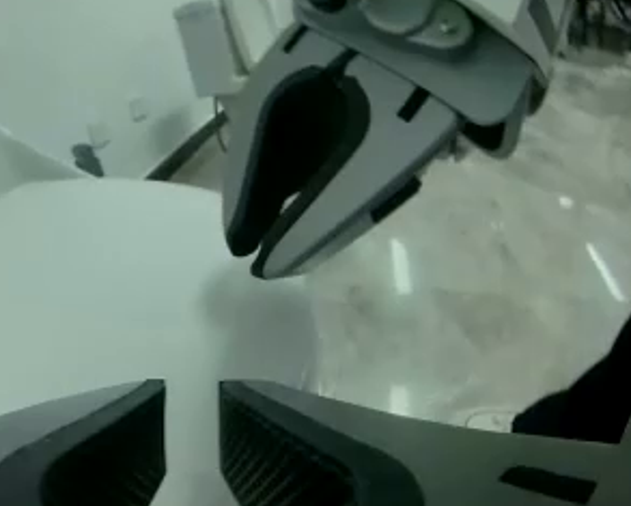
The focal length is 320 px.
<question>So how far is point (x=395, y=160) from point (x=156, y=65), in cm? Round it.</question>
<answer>142 centimeters.</answer>
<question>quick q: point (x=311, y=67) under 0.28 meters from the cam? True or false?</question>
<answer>True.</answer>
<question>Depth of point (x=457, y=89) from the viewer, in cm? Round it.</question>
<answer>10 centimeters.</answer>
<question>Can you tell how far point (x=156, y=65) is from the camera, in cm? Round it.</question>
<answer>112 centimeters.</answer>
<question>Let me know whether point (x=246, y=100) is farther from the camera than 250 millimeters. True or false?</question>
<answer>False.</answer>
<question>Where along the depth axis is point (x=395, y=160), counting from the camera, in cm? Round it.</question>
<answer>11 centimeters.</answer>
